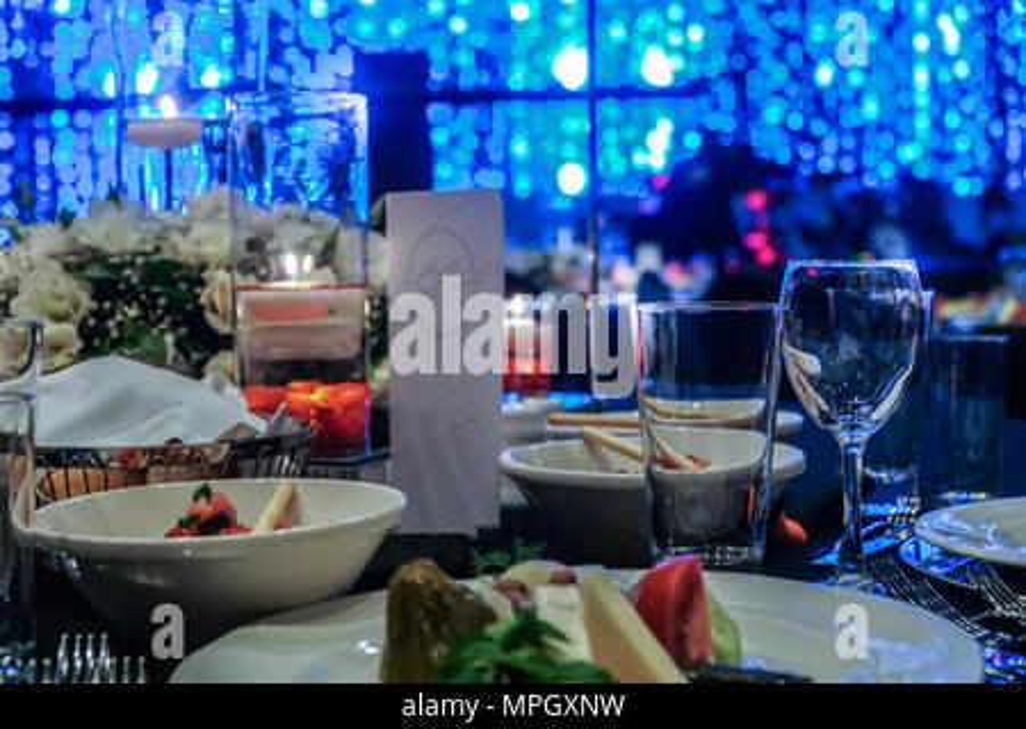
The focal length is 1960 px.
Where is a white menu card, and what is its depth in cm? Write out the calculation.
Pixel: (445, 386)
Endpoints: (441, 194), (445, 531)
Size in pixels = √((445 − 441)² + (531 − 194)²) = 337 px
Actual size ≈ 18.6 cm
Distance from the camera = focal length × actual size / size in pixels = 1960 × 18.6 / 337 = 108.2 cm
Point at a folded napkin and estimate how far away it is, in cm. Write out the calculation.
Pixel: (133, 406)
Endpoints: (39, 404), (263, 422)
Size in pixels = √((263 − 39)² + (422 − 404)²) = 225 px
Actual size ≈ 12.1 cm
Distance from the camera = focal length × actual size / size in pixels = 1960 × 12.1 / 225 = 105.4 cm
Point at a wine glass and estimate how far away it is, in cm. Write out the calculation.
Pixel: (851, 365)
Endpoints: (851, 263), (851, 586)
Size in pixels = 586 − 263 = 323 px
Actual size ≈ 15.7 cm
Distance from the camera = focal length × actual size / size in pixels = 1960 × 15.7 / 323 = 95.3 cm
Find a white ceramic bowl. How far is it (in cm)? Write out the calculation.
Pixel: (222, 561)
Endpoints: (44, 547), (381, 538)
Size in pixels = √((381 − 44)² + (547 − 538)²) = 337 px
Actual size ≈ 14.8 cm
Distance from the camera = focal length × actual size / size in pixels = 1960 × 14.8 / 337 = 86.1 cm
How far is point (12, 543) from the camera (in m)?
0.794
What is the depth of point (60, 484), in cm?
98.4
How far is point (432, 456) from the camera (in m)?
1.082
